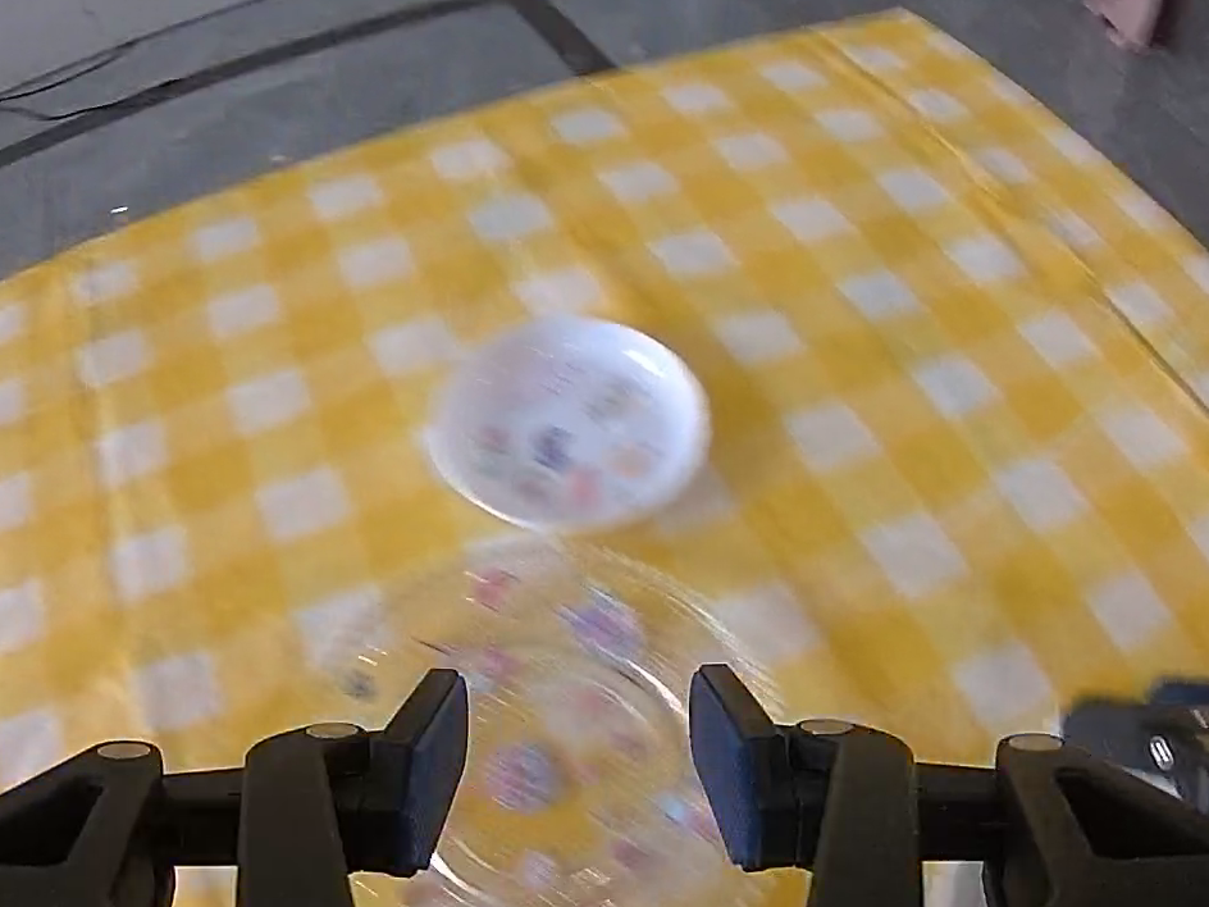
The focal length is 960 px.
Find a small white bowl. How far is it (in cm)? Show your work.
Location: (567, 423)
Edges: (459, 363), (685, 489)
Size in pixels = √((685 - 459)² + (489 - 363)²) = 259 px
Real size ≈ 9.9 cm
Depth = focal length × real size / size in pixels = 960 × 9.9 / 259 = 36.7 cm
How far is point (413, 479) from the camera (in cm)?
34.4
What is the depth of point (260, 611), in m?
0.313
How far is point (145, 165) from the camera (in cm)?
113.3
